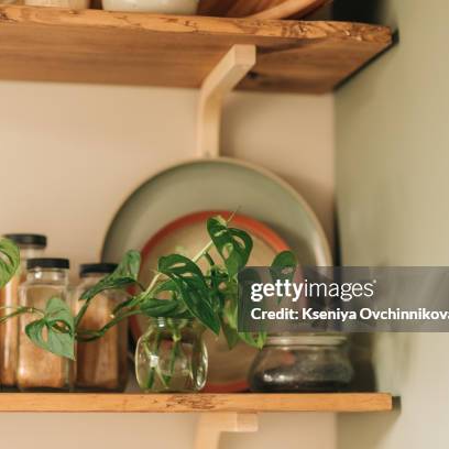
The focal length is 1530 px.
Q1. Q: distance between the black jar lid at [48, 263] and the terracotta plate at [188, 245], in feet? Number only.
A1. 0.7

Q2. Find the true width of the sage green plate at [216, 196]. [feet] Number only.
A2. 0.9

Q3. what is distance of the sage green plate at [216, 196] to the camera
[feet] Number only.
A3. 6.3

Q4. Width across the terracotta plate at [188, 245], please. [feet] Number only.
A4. 0.7

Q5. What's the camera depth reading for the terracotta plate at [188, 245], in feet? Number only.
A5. 6.2

